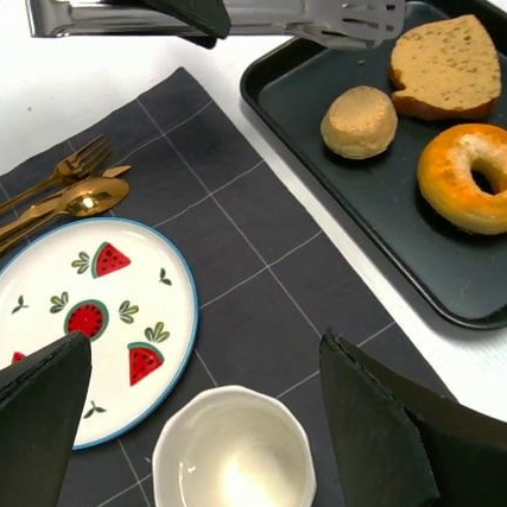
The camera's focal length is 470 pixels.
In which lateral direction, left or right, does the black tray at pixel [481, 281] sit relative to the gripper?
right

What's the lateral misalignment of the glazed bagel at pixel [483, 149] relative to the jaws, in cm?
right 20.8 cm

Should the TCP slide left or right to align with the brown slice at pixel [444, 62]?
right

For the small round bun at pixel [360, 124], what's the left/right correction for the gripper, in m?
right 0.120 m

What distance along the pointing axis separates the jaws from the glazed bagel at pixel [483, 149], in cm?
around 23.6 cm

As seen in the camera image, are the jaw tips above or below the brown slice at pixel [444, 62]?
below

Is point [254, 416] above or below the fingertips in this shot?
below

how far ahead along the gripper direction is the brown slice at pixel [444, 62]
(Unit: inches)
around 13.6 in

